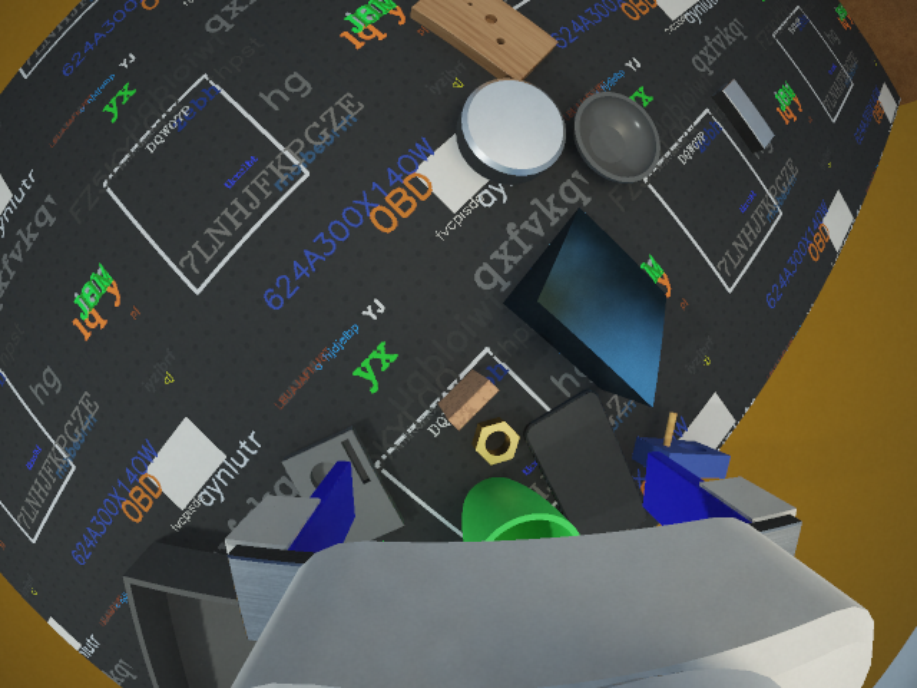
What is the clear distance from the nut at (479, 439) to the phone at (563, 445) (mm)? roughly 8 millimeters
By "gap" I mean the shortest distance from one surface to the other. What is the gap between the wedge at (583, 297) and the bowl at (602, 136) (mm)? roughly 33 millimeters
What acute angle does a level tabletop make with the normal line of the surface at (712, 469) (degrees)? roughly 90°
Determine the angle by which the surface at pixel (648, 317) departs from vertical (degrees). roughly 52°
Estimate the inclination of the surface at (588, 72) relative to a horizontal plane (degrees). roughly 0°
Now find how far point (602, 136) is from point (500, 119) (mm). roughly 108 millimeters
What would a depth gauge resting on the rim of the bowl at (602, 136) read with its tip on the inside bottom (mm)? roughly 22 millimeters
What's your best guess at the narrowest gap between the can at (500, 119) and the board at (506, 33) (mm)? roughly 6 millimeters
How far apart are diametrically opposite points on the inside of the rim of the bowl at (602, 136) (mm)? roughly 76 millimeters
